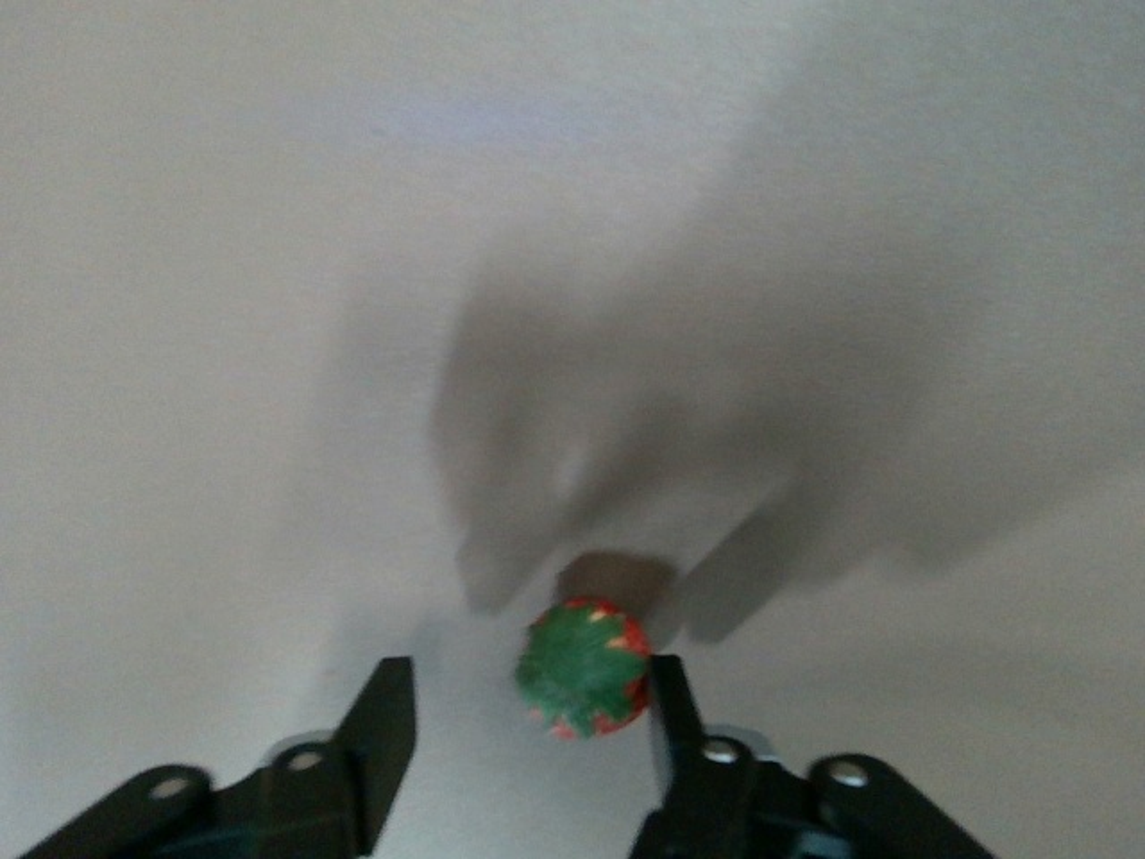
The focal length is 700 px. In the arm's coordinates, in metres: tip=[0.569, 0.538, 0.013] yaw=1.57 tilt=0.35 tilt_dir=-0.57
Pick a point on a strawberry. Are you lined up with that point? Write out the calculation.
Strawberry: at (582, 670)
Spot straight below the gripper: (531, 684)
Error right in the image: about 0.014 m
Error up in the image: about 0.016 m
Image right, in the arm's axes = (cos(yaw), sin(yaw)) = (cos(1.57), sin(1.57)) = (0.001, 1.000)
Image up, in the arm's axes = (-sin(yaw), cos(yaw)) = (-1.000, 0.001)
Move = error right * image right + error up * image up = 0.014 * (0.001, 1.000) + 0.016 * (-1.000, 0.001) = (-0.016, 0.014) m
New position = tip + move = (0.569, 0.538) + (-0.016, 0.014) = (0.553, 0.552) m
Distance to move = sqrt((-0.016)^2 + 0.014^2) = 0.021 m
Lined up (within 0.02 m)? 0.021 >= 0.02, so no
